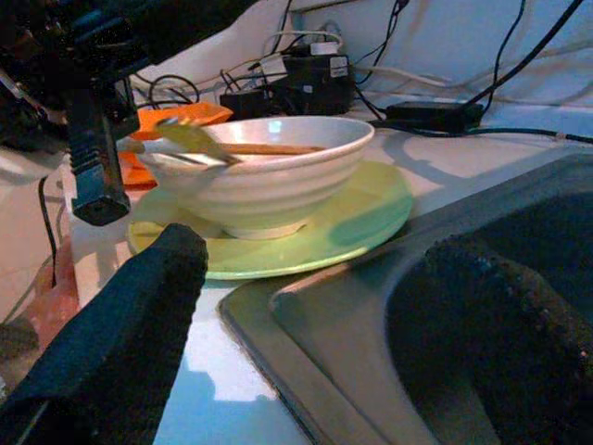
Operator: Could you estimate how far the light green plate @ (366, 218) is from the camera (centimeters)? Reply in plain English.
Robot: Estimated at 26.3 centimeters.
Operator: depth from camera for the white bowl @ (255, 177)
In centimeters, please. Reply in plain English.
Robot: Depth: 19.2 centimeters.
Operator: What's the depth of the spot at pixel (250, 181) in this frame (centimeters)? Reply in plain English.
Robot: I'd say 19.4 centimeters.
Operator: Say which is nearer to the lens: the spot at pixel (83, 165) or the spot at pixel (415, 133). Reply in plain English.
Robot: The spot at pixel (83, 165), I think.
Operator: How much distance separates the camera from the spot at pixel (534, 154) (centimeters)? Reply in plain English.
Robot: That's 40.3 centimeters.
